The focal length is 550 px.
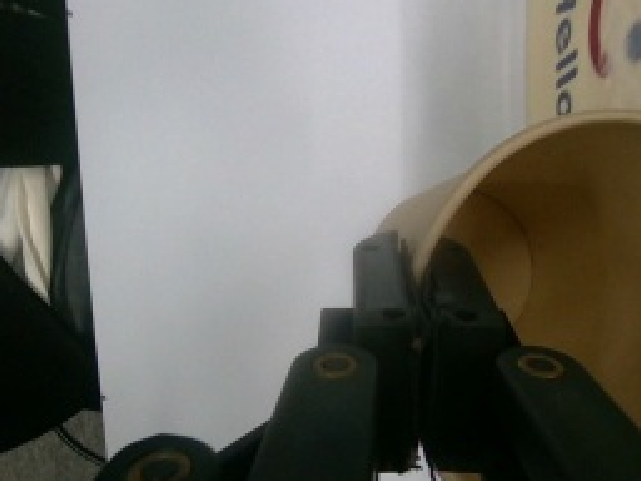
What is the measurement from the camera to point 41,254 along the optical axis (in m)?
0.326

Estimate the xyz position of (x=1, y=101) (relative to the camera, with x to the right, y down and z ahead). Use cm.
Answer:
(-16.3, -7.1, 29.0)

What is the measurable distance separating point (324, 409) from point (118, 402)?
0.900 ft

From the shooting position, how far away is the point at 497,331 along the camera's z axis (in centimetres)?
7.3

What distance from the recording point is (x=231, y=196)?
0.297 meters

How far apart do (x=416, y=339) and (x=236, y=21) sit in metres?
0.254

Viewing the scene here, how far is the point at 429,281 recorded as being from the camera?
0.300 feet

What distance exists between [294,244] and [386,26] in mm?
128

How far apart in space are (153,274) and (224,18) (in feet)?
0.458

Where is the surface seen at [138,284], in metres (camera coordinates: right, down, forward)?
(-0.097, 0.024, 0.299)

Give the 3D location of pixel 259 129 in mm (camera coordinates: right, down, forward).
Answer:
(-32, -59, 295)

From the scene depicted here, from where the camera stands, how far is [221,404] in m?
0.307

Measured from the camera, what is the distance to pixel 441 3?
293mm

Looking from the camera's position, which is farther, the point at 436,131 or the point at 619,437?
the point at 436,131

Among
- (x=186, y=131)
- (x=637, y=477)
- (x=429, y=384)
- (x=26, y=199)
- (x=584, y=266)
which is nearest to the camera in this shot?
(x=637, y=477)

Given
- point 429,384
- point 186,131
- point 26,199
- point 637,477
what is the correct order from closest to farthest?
1. point 637,477
2. point 429,384
3. point 186,131
4. point 26,199

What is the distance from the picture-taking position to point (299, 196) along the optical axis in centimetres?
29.9

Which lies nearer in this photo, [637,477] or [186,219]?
[637,477]

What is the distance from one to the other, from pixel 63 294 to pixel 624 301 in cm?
31.3

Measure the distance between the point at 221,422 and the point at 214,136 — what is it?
158mm

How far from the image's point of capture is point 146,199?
0.967 feet

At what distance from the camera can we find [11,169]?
31.1 cm

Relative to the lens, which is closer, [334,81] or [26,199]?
[334,81]
